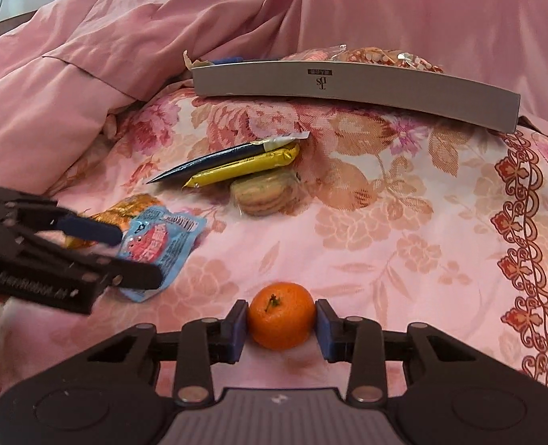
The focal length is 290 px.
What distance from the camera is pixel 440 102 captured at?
20.0cm

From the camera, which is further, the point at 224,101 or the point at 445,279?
the point at 224,101

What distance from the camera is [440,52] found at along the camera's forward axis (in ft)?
1.212

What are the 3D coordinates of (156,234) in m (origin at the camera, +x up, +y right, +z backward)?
(-0.009, -0.090, -0.214)

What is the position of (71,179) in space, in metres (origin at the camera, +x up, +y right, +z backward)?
(0.060, -0.270, -0.324)

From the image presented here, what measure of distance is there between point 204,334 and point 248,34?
479 mm

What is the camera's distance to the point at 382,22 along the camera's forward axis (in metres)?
0.373

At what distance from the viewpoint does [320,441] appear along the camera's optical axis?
4.1 centimetres

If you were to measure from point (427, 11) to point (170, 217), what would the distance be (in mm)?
483

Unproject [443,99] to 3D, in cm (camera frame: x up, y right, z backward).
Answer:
(10.1, 13.6, -19.7)

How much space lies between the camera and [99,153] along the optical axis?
362 millimetres

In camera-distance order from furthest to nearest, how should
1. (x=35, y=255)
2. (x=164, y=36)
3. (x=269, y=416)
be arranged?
(x=164, y=36)
(x=35, y=255)
(x=269, y=416)

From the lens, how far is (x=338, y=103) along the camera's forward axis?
0.261 meters

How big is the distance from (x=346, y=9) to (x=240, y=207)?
1.279 feet

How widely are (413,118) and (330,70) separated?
84 mm

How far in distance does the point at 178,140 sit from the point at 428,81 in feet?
0.889

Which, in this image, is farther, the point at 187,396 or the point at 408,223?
the point at 408,223

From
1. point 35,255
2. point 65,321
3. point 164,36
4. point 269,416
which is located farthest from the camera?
point 164,36

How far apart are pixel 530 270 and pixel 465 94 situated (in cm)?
14.6

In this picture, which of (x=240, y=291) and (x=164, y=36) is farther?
(x=164, y=36)

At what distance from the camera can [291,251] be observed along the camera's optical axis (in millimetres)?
202

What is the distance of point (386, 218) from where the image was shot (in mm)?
216

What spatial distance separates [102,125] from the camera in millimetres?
319
